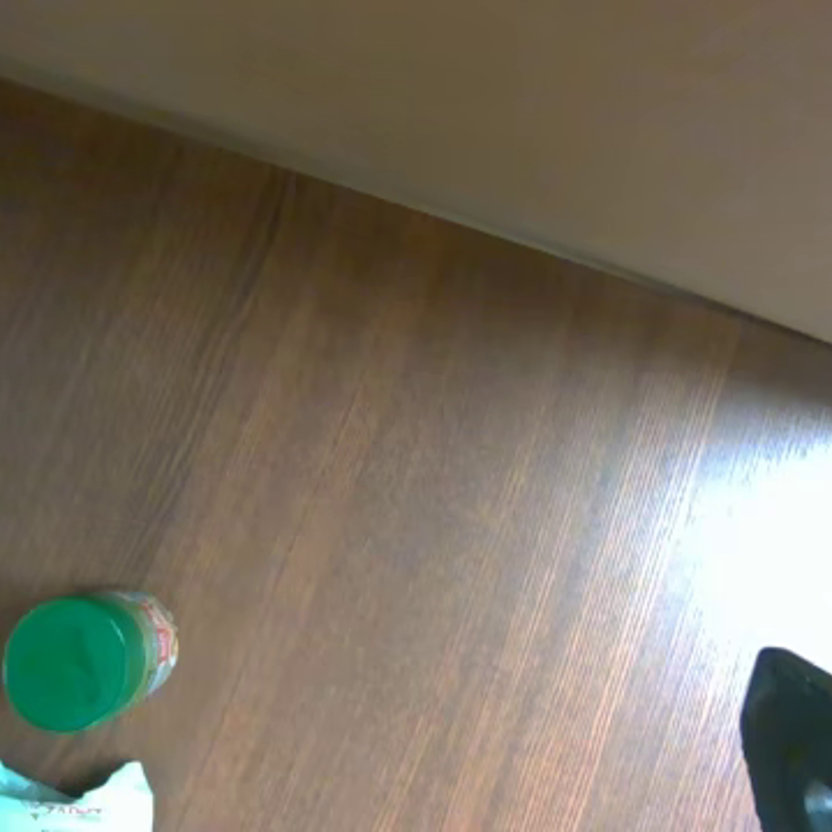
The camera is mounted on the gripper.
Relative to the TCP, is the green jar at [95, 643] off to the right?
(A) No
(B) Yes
(A) No

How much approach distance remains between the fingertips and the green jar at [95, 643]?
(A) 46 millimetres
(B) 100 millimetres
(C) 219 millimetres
(C) 219 millimetres

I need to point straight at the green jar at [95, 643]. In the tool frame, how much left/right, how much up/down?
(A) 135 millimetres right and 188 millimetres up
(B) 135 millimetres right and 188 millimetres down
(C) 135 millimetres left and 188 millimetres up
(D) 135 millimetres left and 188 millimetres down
(D) 135 millimetres left and 188 millimetres down

